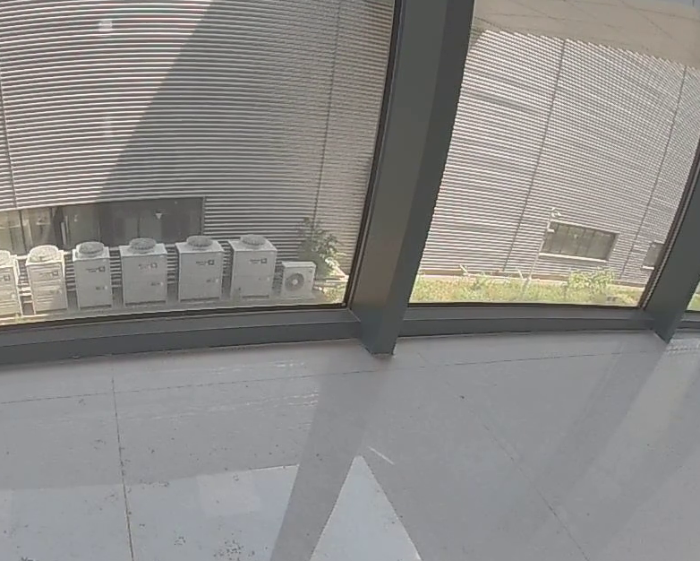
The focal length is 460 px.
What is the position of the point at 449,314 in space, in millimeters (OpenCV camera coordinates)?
(268, 83, 1321)

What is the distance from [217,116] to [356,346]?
613mm

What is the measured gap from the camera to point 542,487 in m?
0.87

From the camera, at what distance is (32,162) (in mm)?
779

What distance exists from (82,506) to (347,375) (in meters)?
0.64

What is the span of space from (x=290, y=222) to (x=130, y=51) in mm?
501

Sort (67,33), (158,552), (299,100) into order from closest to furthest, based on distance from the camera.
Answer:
(158,552), (67,33), (299,100)

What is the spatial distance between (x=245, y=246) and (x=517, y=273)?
0.83 metres

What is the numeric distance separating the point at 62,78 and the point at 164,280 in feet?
1.58

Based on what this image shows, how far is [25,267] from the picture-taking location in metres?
0.83

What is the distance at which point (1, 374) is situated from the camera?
770 mm

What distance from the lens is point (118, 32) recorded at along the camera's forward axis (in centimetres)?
78.3

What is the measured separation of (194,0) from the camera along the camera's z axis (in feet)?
2.73

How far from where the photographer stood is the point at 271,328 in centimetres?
109.2

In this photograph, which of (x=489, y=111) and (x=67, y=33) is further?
(x=489, y=111)

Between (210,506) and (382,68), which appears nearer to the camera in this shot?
(210,506)

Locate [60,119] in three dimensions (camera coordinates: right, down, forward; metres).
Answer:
(-0.516, -0.343, 0.781)

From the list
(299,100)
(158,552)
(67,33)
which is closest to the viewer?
(158,552)

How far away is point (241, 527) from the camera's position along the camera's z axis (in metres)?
0.63

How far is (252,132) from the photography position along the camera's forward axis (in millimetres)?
985

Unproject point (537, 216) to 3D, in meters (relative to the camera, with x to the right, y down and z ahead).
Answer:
(0.536, -0.192, 1.413)

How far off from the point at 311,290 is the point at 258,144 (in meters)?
0.39

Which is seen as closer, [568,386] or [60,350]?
[60,350]
